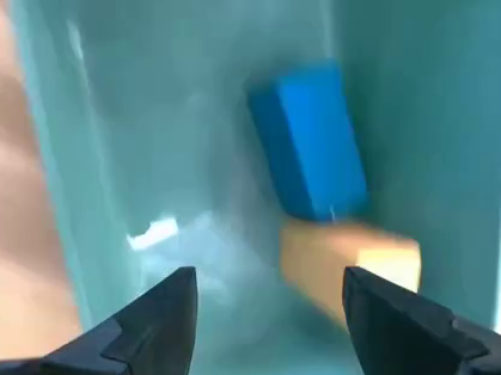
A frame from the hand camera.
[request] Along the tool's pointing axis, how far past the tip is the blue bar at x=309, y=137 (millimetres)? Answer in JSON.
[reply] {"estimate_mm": 66}
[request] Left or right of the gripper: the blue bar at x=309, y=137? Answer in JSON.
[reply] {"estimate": "right"}
